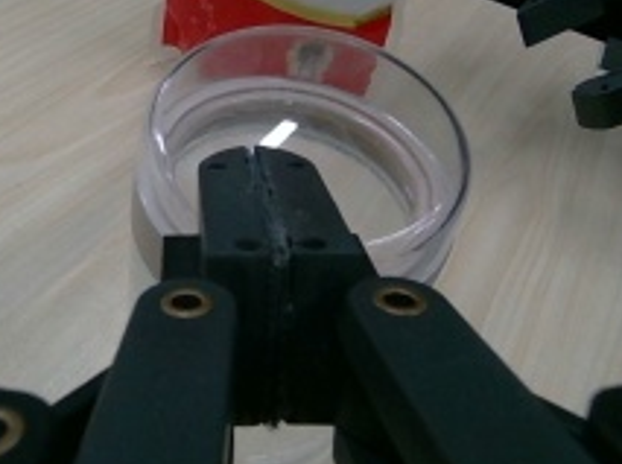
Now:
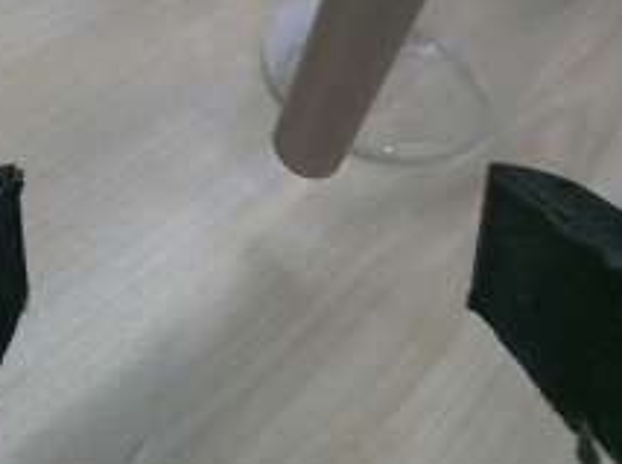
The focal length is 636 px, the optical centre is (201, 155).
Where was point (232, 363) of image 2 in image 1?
out of view
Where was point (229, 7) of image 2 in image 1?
[95, 306]
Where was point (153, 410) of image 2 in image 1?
out of view
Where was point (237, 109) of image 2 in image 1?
hidden
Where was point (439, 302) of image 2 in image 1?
out of view
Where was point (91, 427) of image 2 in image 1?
out of view
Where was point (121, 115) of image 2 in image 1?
out of view
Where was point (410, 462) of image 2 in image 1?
out of view
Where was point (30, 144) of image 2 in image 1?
out of view
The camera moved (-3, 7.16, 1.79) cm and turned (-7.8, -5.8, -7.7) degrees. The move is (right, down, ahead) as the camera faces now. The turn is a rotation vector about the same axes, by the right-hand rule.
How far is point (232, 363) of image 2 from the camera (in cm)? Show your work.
In image 1: out of view, so can't triangulate
Estimated depth ≈ 14.3 cm
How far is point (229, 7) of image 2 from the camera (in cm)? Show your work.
In image 1: (95, 306)
Lens distortion: small
Without the rotation = (95, 306) rotated by (7.8, 5.8, 7.7) degrees = (149, 205)
Parallax in y = 205 − 7 = 198 px
Pixels from centre = 205 − 155 = 50 px
Depth = (focal length × move down − pixels from centre × move ahead) / parallax = (636 × 7.16 − 50 × 1.79) / 198 = (4553.76 − 89.5) / 198 = 4464.26 / 198 = 22.5 cm
